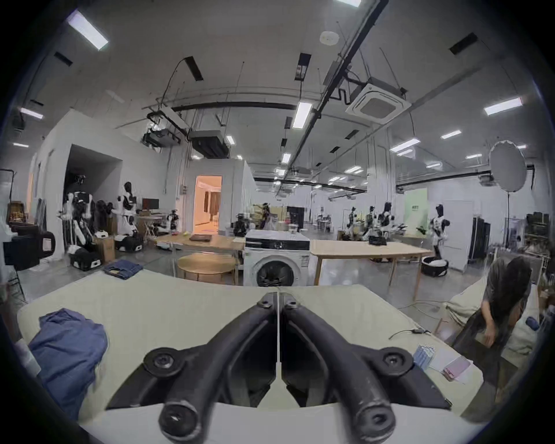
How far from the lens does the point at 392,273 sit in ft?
7.125

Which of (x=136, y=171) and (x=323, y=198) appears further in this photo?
(x=323, y=198)

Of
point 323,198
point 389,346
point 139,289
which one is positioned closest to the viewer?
point 389,346

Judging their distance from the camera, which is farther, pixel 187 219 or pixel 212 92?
pixel 187 219

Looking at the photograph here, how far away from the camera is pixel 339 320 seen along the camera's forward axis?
0.667m

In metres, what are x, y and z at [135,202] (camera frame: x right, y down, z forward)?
(-3.205, -0.445, 2.777)

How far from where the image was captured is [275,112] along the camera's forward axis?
5.707m

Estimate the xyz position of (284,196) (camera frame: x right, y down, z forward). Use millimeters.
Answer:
(367, -1260, 8128)

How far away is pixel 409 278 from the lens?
242.3 cm

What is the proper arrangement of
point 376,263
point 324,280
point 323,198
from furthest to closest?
point 323,198, point 376,263, point 324,280

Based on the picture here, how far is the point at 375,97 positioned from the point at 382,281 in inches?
128.81

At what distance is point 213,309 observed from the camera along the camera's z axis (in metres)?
0.705

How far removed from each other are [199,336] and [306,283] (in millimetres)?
1124

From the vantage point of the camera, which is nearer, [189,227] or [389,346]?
[389,346]

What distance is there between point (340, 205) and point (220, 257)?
6686 mm

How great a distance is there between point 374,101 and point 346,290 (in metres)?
3.149

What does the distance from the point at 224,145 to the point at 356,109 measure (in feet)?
15.074

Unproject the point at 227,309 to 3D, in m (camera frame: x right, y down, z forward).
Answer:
(-0.250, 0.434, 0.722)

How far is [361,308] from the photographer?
2.477 feet

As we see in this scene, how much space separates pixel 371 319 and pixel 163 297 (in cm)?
109.2

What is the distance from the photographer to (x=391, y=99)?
1.856m

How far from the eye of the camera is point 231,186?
20.046ft

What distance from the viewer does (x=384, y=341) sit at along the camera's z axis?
1.540 feet
